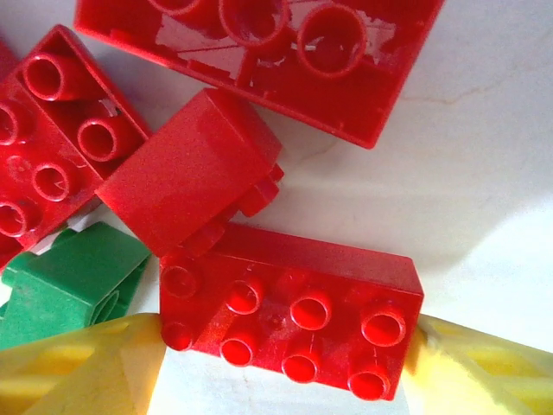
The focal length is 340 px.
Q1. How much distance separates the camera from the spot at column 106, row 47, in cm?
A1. ~8.9 cm.

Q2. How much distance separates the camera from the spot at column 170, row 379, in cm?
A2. ~12.3 cm.

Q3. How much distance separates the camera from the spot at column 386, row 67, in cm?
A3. ~6.5 cm.

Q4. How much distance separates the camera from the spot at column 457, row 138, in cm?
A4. ~8.8 cm.

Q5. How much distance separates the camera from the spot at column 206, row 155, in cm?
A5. ~6.5 cm.

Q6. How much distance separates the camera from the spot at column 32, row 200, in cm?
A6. ~8.3 cm.

